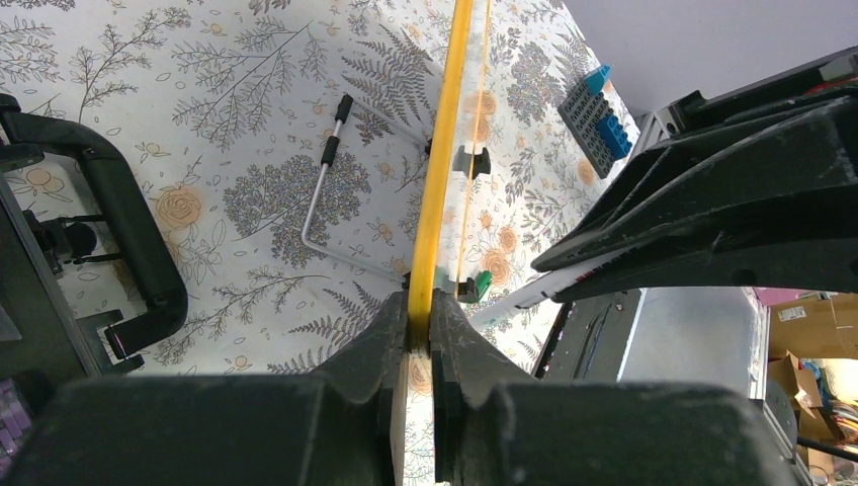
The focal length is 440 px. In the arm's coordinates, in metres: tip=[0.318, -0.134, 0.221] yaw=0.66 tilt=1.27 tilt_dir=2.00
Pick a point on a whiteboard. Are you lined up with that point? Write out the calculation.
Whiteboard: pixel (442, 162)
Going straight down, the gripper lands at: (255, 348)
Error right in the picture ≈ -0.015 m (as if seen from straight overhead; perspective puts the point's pixel right of the landing spot)
Error up in the picture ≈ 0.037 m
Picture right, in the arm's axes = (cos(yaw), sin(yaw)) = (cos(0.66), sin(0.66)) = (0.790, 0.613)
Picture up, in the arm's axes = (-sin(yaw), cos(yaw)) = (-0.613, 0.790)
Move = error right × picture right + error up × picture up = -0.015 × (0.790, 0.613) + 0.037 × (-0.613, 0.790) = (-0.035, 0.020) m
Goal = tip + move = (0.318, -0.134) + (-0.035, 0.020) = (0.283, -0.114) m
Length of the move = √((-0.035)² + 0.020²) = 0.040 m
Lined up (within 0.02 m)? 0.040 ≥ 0.02, so no
